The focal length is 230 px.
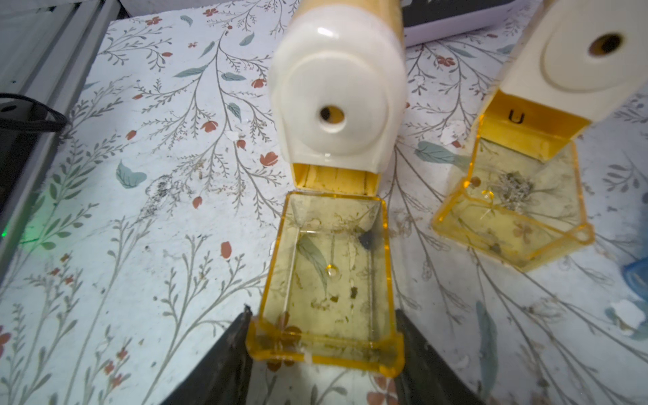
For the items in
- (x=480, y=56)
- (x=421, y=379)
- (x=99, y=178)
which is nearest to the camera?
(x=421, y=379)

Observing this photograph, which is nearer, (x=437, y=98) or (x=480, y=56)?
(x=437, y=98)

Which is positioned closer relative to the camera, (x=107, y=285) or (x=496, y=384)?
(x=496, y=384)

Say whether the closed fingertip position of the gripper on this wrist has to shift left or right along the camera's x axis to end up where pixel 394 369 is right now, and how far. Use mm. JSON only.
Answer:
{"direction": "right", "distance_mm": 23}

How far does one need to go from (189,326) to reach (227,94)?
15.8 centimetres

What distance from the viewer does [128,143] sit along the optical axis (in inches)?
6.29

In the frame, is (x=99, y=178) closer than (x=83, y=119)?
Yes

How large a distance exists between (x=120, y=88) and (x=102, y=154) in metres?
0.07

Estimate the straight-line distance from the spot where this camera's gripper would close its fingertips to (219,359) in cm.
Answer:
4.0

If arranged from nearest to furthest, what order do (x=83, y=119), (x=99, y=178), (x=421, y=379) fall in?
(x=421, y=379), (x=99, y=178), (x=83, y=119)

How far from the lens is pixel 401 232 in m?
0.12

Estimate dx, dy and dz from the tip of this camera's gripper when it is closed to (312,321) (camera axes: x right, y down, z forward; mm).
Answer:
(-4, 1, 6)

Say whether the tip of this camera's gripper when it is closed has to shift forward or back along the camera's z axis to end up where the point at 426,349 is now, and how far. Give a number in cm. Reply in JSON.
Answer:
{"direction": "back", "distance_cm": 2.1}

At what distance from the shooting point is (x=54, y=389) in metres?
0.09

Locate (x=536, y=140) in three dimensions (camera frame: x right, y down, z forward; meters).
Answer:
(0.133, -0.034, 0.140)

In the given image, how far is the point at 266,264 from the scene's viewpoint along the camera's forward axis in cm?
11.5

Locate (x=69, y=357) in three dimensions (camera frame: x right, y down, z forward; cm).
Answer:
(-10.7, 6.3, 9.7)

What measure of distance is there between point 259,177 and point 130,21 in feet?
0.91

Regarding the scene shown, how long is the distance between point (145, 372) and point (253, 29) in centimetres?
27.8

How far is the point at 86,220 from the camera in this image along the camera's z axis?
0.425 ft

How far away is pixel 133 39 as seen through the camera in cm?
23.6

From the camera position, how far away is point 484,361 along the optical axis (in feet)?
0.30

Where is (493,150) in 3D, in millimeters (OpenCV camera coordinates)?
(113, -29, 148)

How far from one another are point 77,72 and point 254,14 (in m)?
0.18

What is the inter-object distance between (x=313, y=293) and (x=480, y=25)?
0.27 m

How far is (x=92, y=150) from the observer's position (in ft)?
0.52

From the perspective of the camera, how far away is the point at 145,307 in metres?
0.11
